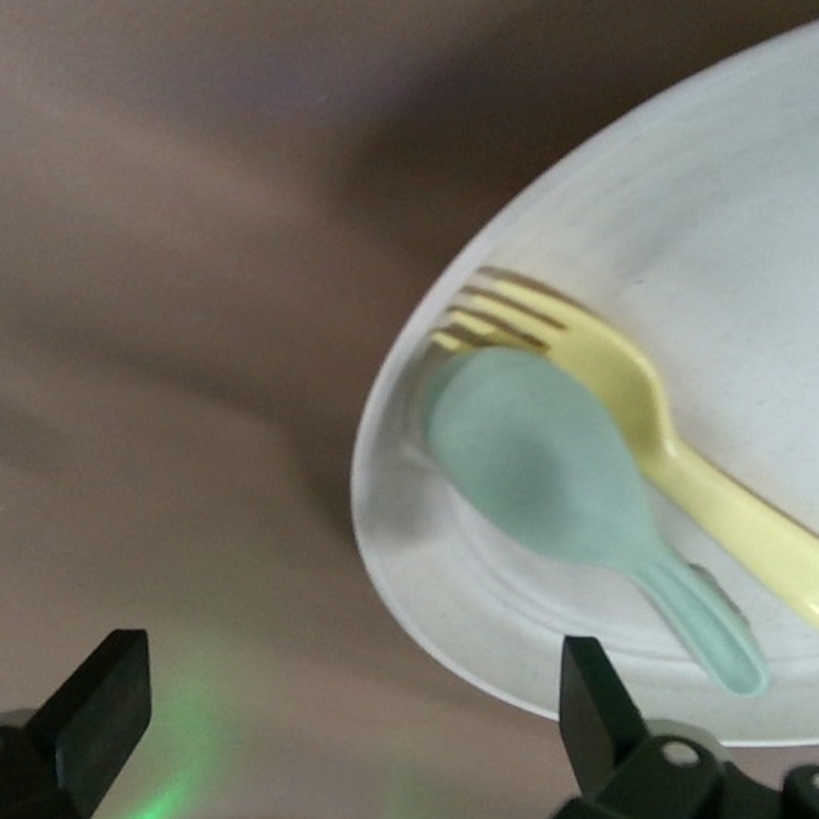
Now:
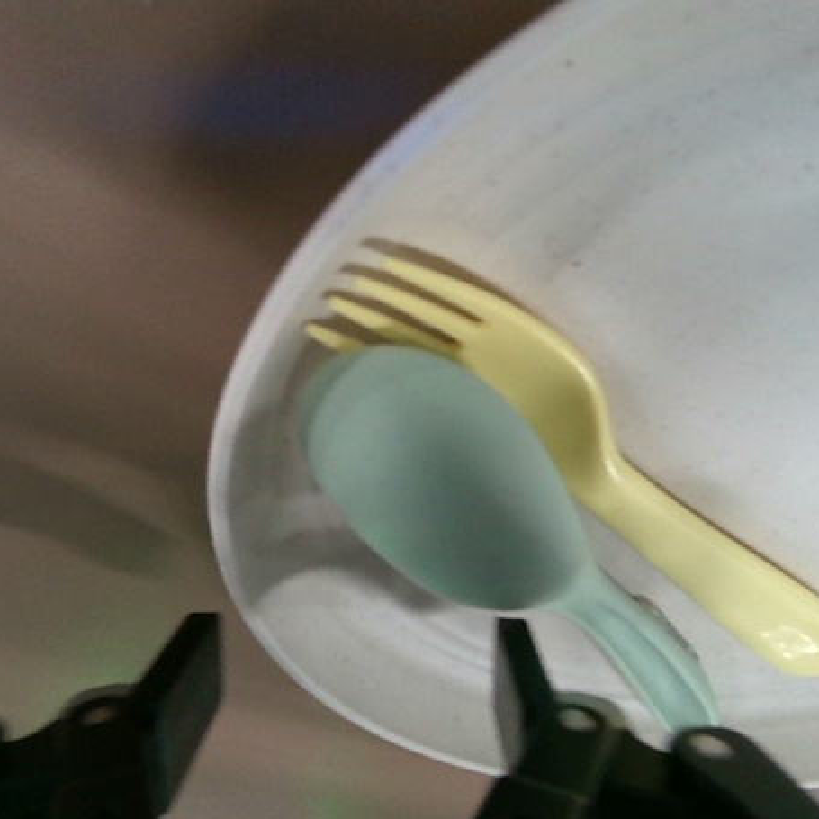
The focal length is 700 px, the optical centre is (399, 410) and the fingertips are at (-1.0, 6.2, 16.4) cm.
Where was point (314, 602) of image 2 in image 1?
[420, 562]
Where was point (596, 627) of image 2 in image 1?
[657, 590]
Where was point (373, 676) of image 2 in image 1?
[466, 629]
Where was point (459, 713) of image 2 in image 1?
[538, 669]
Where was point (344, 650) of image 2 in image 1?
[442, 605]
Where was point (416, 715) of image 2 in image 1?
[502, 667]
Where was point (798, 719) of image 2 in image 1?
out of view
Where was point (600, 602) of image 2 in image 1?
[661, 567]
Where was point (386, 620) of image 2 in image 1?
[477, 580]
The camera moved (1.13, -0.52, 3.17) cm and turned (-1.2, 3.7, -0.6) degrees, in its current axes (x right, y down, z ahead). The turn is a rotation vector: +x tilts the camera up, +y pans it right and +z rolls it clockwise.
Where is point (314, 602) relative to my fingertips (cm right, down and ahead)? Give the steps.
In image 1: (420, 562)
Lens distortion: small
Without the rotation = (420, 562) rotated by (1.2, -3.7, 0.6) degrees = (373, 547)
Parallax in x = 373 − 314 = 59 px
Pixels from centre = 373 − 399 = -26 px
Depth = (focal length × move right − pixels from centre × move ahead) ÷ parallax = (700 × 1.13 − (-26) × 3.17) ÷ 59 = (791 − (-82.42)) ÷ 59 = 873.42 ÷ 59 = 14.8 cm
Right of the camera = (x − centre x) × depth ÷ focal length = (314 − 399) × 14.8 ÷ 700 = -1.8 cm
Down from the camera = (y − centre y) × depth ÷ focal length = (602 − 410) × 14.8 ÷ 700 = 4.1 cm
Offset = (right, down, depth) − fingertips = (-1.8, 4.1, 14.8) − (-1.0, 6.2, 16.4) = (-0.8, -2.1, -1.6) cm
If I closed now, would that point be between the fingertips? no
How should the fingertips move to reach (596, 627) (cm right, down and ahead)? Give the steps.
In image 1: (657, 590)
Lens distortion: small
Without the rotation = (657, 590) rotated by (1.2, -3.7, 0.6) degrees = (604, 573)
Parallax in y = 573 − 627 = -54 px
Pixels from centre = 573 − 410 = 163 px
Depth = (focal length × move down − pixels from centre × move ahead) ÷ parallax = (700 × (-0.52) − 163 × 3.17) ÷ (-54) = (-364 − 516.71) ÷ (-54) = -880.71 ÷ (-54) = 16.3 cm
Right of the camera = (x − centre x) × depth ÷ focal length = (596 − 399) × 16.3 ÷ 700 = 4.6 cm
Down from the camera = (y − centre y) × depth ÷ focal length = (627 − 410) × 16.3 ÷ 700 = 5.1 cm
Offset = (right, down, depth) − fingertips = (4.6, 5.1, 16.3) − (-1.0, 6.2, 16.4) = (5.6, -1.1, -0.1) cm
If I closed now, would that point be between the fingertips? no
